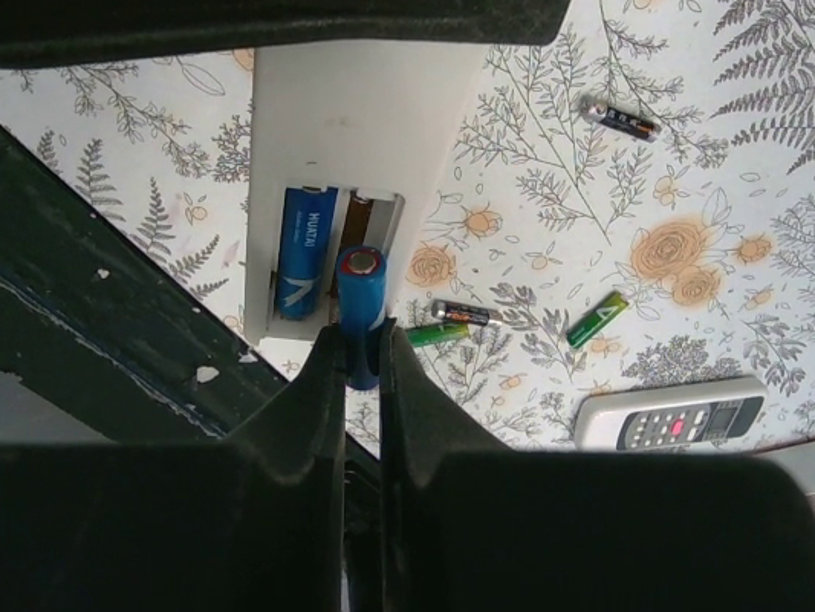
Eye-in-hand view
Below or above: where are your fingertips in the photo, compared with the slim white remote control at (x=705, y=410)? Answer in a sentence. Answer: In the photo, the fingertips are above the slim white remote control at (x=705, y=410).
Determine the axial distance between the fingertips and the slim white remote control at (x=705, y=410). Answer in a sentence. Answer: The along-axis distance from the fingertips to the slim white remote control at (x=705, y=410) works out to 10.9 cm.
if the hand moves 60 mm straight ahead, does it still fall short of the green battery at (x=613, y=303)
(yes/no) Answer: yes
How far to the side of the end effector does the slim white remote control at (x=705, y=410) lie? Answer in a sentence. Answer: I need to move sideways to line up with the slim white remote control at (x=705, y=410), and the move is 23.6 cm right.
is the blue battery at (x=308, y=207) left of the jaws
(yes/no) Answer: yes
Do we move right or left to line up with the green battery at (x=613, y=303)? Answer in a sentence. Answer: Measured against the claw, the green battery at (x=613, y=303) lies right.
